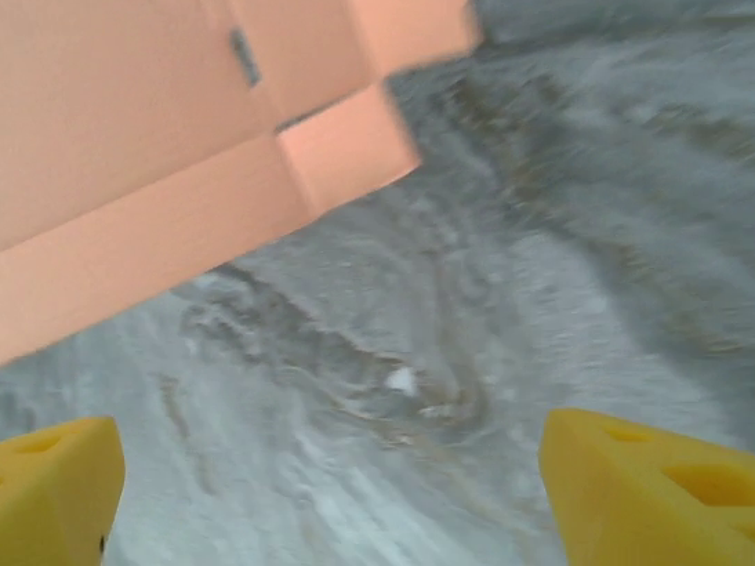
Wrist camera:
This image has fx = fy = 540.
In its own frame, the gripper should go toward the paper box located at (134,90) by 6.8 centimetres left and 3.7 centimetres up.
The approach depth from the fingertips to the paper box is about 12.6 centimetres.
